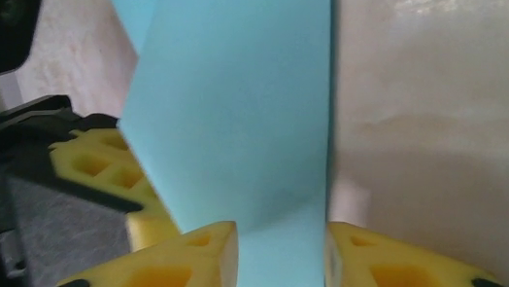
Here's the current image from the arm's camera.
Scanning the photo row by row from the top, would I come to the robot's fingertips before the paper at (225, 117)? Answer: No.
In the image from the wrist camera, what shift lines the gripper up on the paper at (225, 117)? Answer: Left by 16 mm, then up by 18 mm.
